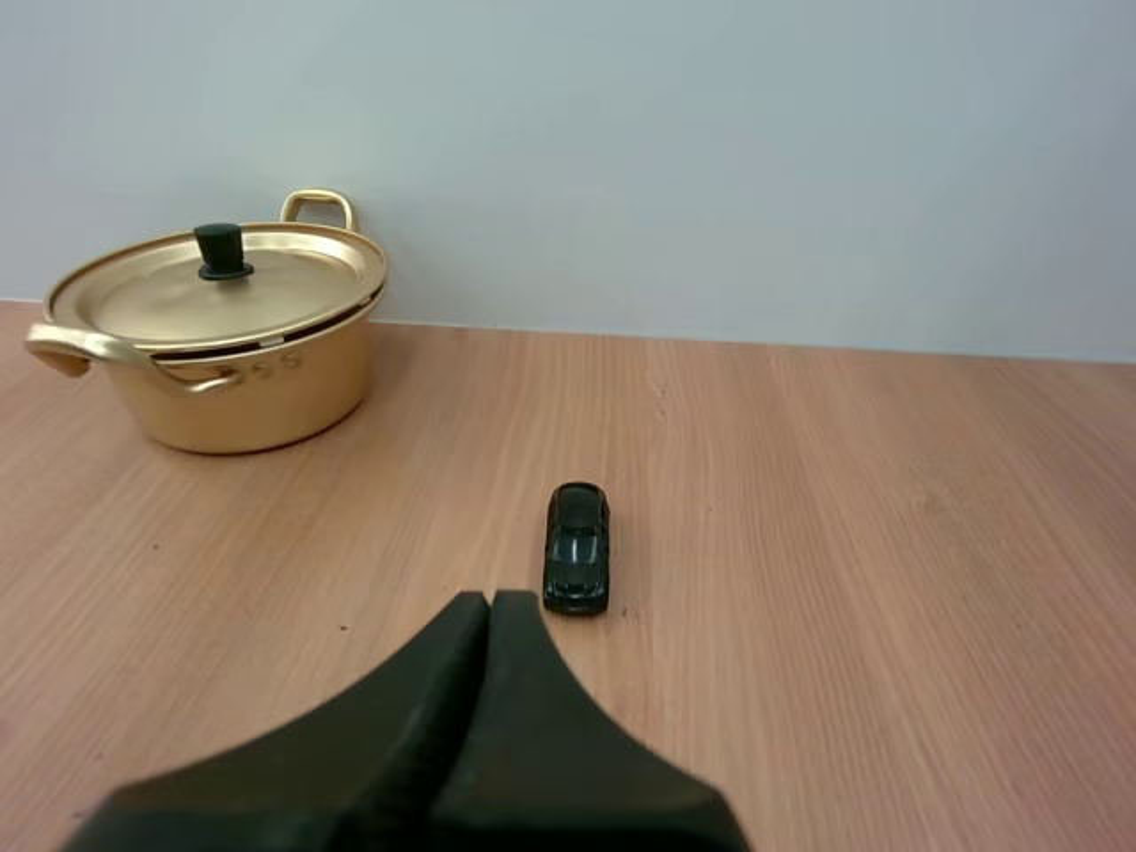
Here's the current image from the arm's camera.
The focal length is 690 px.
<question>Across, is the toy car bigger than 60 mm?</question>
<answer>no</answer>
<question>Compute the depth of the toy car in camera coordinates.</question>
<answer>Close to 283 mm.</answer>
